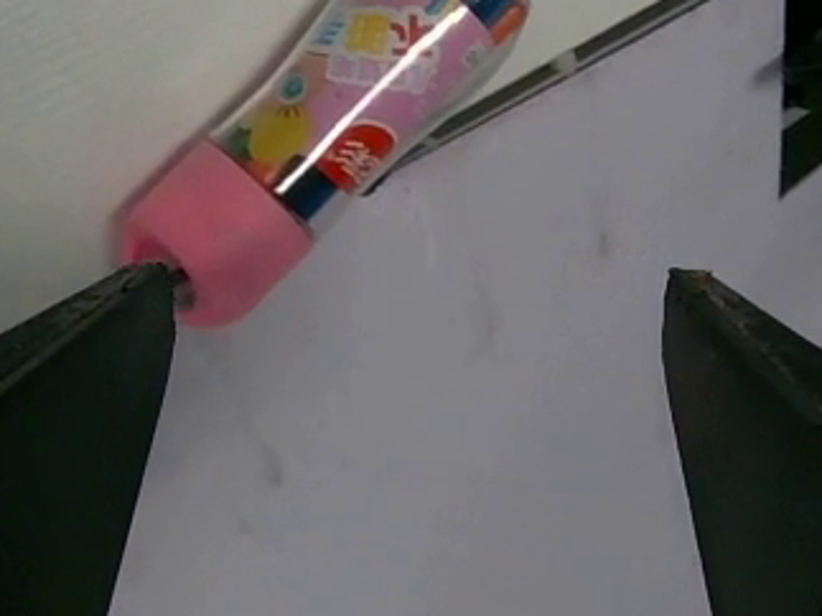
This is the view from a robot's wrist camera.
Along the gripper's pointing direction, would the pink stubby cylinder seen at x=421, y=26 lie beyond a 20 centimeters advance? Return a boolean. false
